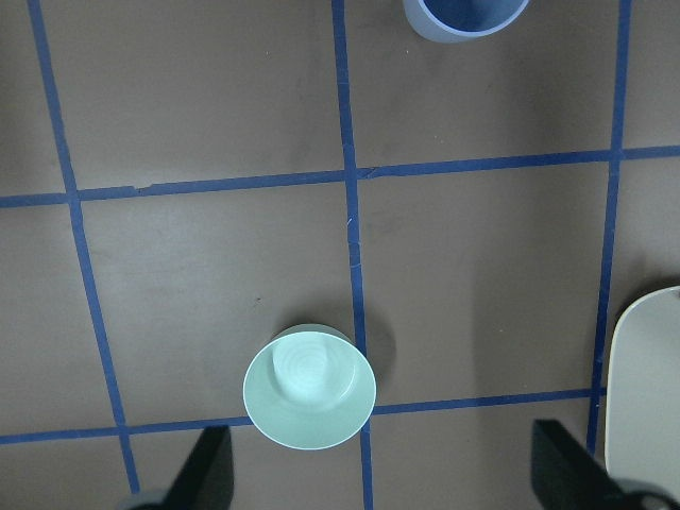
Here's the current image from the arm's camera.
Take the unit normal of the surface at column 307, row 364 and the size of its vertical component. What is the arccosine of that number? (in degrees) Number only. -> 0
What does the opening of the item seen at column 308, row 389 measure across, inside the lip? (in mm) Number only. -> 106
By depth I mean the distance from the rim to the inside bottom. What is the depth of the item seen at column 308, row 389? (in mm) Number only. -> 42
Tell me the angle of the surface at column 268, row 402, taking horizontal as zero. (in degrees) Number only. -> 67
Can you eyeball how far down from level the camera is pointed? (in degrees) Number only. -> 74
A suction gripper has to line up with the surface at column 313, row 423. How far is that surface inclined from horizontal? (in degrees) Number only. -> 72
